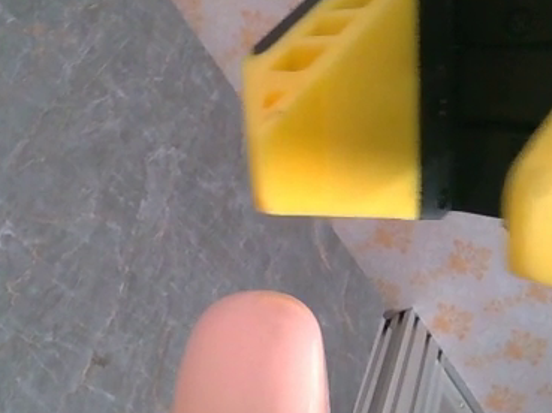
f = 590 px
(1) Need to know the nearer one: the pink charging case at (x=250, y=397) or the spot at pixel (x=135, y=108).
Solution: Should be the pink charging case at (x=250, y=397).
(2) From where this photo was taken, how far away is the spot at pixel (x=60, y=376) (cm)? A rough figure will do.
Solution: 34 centimetres from the camera.
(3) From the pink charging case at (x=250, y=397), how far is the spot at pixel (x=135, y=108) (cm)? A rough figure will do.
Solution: Just about 47 centimetres.
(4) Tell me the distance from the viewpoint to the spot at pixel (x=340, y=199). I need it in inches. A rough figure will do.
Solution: It's 5 inches away.
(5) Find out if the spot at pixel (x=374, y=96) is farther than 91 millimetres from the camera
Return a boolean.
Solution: true
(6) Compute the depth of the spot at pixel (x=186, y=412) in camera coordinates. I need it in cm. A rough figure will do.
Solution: I'd estimate 7 centimetres.
